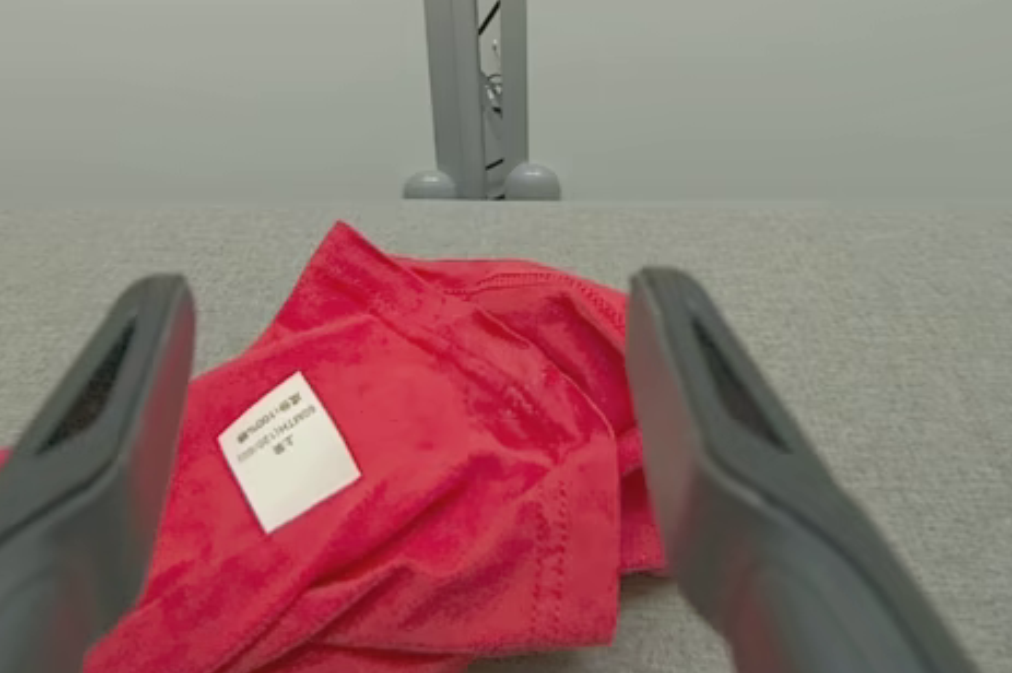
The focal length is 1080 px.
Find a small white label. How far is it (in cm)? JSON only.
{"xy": [285, 453], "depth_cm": 24.6}
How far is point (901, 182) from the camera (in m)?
0.732
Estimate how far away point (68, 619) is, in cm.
7.6
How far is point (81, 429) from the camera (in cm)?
8.7
